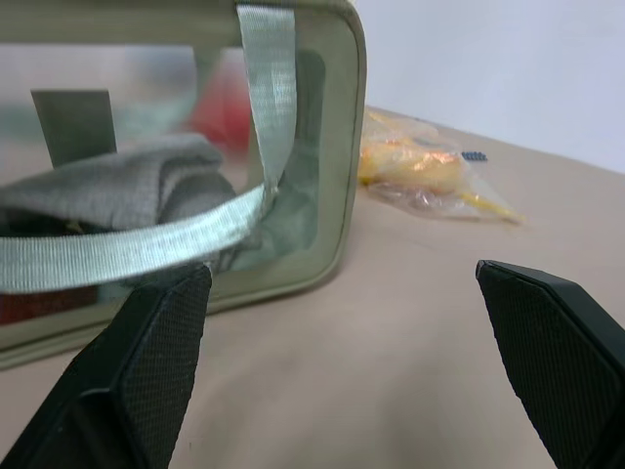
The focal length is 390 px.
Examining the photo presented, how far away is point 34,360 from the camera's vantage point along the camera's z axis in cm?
17.8

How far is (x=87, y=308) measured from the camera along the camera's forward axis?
7.19 inches

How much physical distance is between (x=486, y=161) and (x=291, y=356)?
41.6 centimetres

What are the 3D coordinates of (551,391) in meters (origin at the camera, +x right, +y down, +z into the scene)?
(0.045, 0.029, 0.071)

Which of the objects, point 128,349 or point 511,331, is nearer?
point 128,349

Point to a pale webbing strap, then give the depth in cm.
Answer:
[118,249], 16.4 cm

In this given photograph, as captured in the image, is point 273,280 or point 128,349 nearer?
point 128,349

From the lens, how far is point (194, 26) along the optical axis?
0.150 metres

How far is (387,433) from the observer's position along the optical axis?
158 millimetres

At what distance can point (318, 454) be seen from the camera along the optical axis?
0.496ft

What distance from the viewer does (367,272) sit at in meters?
0.262

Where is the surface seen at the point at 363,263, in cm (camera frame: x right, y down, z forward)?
(3.9, 2.0, 27.0)

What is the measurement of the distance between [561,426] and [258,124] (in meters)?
0.151

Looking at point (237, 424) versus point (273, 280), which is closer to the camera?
point (237, 424)

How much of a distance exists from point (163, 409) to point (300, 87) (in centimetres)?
15.7

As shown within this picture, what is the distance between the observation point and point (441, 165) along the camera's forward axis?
35.0 centimetres

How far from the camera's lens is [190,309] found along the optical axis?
0.085 metres

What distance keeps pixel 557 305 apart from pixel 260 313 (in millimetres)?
170
